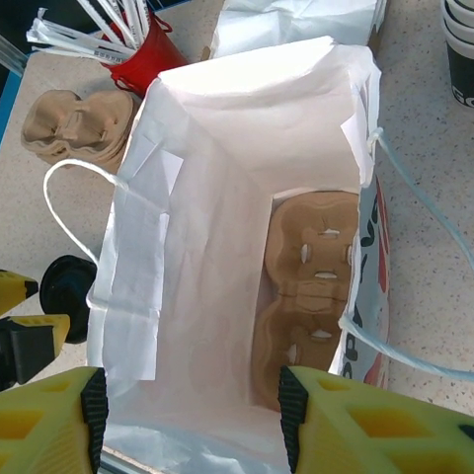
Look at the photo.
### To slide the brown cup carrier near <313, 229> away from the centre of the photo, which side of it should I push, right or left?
Left.

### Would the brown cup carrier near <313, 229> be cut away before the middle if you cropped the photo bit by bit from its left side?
No.

